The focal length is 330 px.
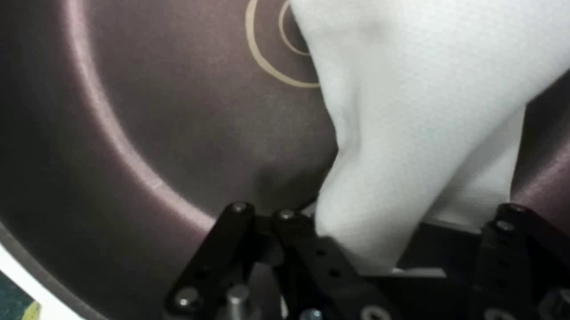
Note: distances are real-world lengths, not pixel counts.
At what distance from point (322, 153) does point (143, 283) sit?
0.106 metres

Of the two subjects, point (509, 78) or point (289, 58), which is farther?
point (289, 58)

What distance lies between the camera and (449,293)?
0.290ft

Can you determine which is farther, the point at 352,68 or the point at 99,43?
the point at 99,43

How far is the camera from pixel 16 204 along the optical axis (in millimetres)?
138

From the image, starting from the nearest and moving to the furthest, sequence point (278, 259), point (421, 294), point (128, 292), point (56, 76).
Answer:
1. point (421, 294)
2. point (278, 259)
3. point (128, 292)
4. point (56, 76)

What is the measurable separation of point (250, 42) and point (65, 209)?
0.118 metres

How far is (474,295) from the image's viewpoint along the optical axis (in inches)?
3.14

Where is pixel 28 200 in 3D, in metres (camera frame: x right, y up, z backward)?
(-0.112, -0.017, -0.142)

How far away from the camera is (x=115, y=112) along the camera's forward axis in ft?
0.582

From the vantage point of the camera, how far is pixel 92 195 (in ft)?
0.536

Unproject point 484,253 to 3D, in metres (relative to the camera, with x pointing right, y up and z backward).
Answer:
(0.059, -0.028, -0.097)

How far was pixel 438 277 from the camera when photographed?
94mm

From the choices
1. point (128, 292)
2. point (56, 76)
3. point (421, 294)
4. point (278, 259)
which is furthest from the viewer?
point (56, 76)

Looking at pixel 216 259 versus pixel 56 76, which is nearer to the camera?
pixel 216 259

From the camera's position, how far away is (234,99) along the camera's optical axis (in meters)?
0.170

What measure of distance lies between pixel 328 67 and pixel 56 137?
137mm

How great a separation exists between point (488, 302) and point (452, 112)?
5.1 cm

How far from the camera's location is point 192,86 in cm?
17.1

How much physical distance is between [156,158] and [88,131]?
0.036m

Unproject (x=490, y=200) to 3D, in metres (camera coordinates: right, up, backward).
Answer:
(0.083, -0.016, -0.132)

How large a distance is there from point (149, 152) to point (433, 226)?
14.6 cm

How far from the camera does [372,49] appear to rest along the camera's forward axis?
0.355 ft
